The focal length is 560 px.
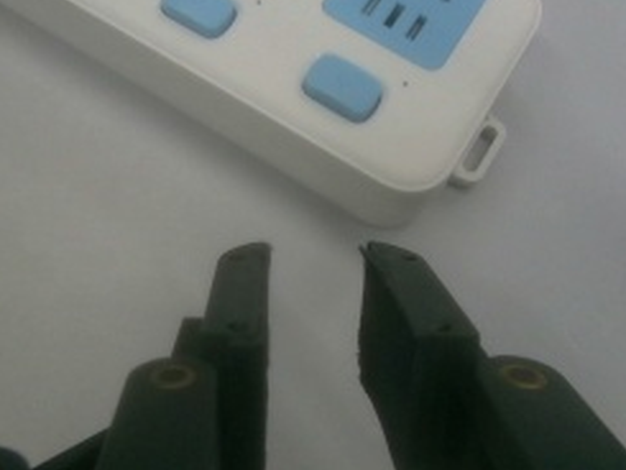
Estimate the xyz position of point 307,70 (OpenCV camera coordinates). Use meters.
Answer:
(-0.002, -0.040, 0.136)

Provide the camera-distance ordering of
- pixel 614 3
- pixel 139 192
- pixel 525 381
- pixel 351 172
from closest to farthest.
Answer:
pixel 525 381 < pixel 351 172 < pixel 139 192 < pixel 614 3

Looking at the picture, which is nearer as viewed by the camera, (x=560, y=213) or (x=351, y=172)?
(x=351, y=172)

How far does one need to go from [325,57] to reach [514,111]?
67mm

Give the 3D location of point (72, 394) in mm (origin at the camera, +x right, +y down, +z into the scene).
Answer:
(-62, 41, 137)

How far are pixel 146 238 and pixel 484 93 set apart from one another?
94mm

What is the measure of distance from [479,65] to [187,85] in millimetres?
73

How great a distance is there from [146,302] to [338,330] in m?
0.052

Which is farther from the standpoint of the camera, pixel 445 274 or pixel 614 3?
pixel 614 3

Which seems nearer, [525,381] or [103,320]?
[525,381]

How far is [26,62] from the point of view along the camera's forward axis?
0.535 ft

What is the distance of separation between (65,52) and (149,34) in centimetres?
4.6

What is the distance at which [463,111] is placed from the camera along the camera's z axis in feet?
0.448

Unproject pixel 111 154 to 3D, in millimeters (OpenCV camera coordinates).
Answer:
(-58, -23, 157)

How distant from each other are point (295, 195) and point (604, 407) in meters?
0.098

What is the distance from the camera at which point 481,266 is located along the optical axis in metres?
0.156

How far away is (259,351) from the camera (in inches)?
2.86

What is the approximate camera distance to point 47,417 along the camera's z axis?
0.135 m

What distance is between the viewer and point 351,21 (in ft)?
0.462

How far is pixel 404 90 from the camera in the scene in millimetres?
137

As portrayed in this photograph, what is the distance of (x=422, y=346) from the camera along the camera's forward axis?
74 millimetres

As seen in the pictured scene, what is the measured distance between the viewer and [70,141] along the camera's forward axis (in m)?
0.157

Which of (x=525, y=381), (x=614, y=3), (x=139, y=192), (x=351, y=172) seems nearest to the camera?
(x=525, y=381)
